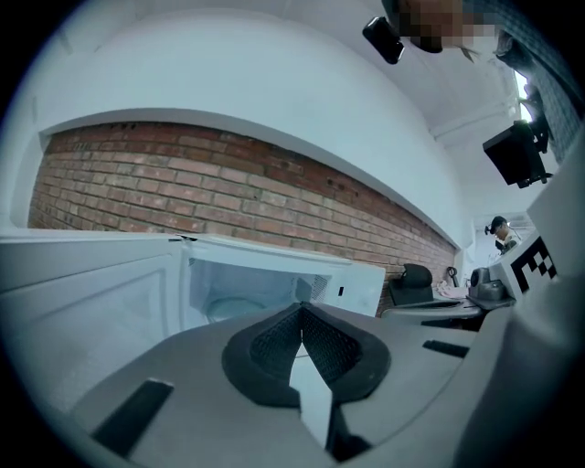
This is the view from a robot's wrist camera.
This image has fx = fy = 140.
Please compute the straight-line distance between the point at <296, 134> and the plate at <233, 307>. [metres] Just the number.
0.644
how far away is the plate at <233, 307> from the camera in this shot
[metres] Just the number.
0.373
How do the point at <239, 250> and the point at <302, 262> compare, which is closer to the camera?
point at <239, 250>
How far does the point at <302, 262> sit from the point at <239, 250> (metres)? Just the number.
0.116
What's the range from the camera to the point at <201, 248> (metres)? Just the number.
0.200
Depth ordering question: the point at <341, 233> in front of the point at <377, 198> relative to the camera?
Yep.
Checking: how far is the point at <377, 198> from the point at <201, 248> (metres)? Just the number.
0.953
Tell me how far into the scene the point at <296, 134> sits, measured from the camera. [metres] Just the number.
0.465
